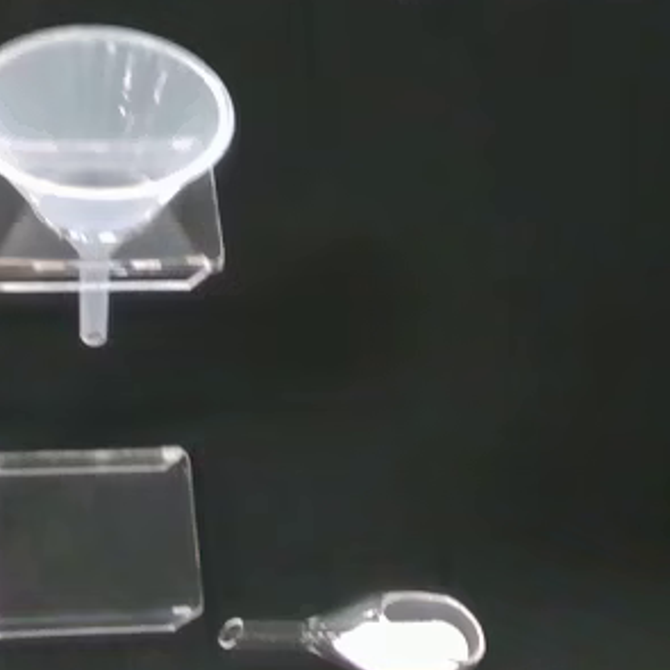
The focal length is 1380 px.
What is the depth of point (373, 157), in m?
0.85
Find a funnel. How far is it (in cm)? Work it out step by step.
Position in the image: (101, 116)
Opposite edges: (33, 205), (225, 93)
Size in the image = sqrt((225 - 33)^2 + (205 - 93)^2) = 222 px
Actual size: about 7.7 cm
Distance from the camera = focal length * actual size / size in the image = 1380 * 7.7 / 222 = 47.9 cm
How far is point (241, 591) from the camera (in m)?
0.59
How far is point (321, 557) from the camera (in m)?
0.61
